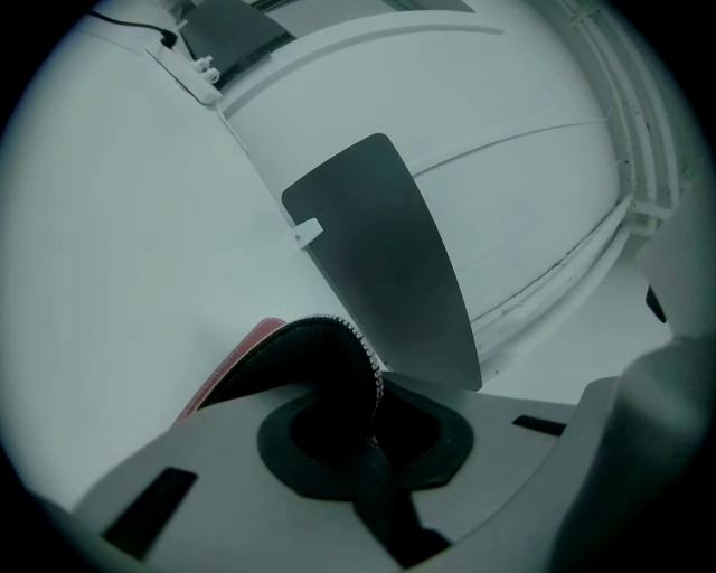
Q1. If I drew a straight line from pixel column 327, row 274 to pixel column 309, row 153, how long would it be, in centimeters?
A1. 32.0 cm.

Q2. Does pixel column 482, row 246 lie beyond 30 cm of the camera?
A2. Yes.

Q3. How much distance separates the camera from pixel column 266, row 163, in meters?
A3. 0.357 m.

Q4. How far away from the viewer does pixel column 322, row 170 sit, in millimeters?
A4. 275 mm.

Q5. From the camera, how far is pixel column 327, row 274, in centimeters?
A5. 35.1 cm.

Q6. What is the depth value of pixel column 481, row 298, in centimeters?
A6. 52.2 cm.

